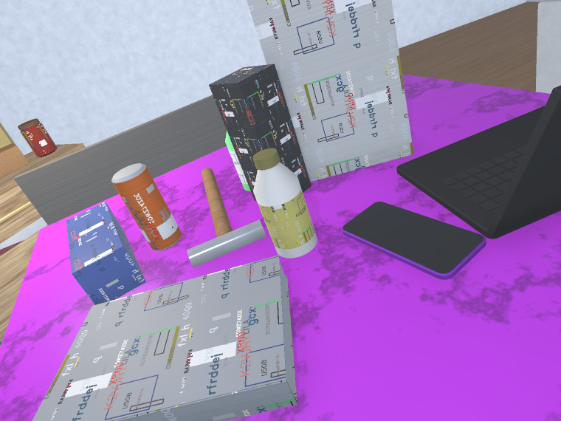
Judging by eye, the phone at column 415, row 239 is 45.1 cm from the camera.
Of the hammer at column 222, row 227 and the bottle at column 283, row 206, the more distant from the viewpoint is the hammer.
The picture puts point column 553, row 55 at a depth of 163.3 cm.
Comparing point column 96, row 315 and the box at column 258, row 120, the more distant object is the box at column 258, row 120.
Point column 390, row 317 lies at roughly 38.1 cm from the camera.
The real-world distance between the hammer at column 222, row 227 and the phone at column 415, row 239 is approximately 27.1 cm.
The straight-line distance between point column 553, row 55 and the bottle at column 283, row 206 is 176.1 cm.
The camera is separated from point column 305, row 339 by 39.0 cm.
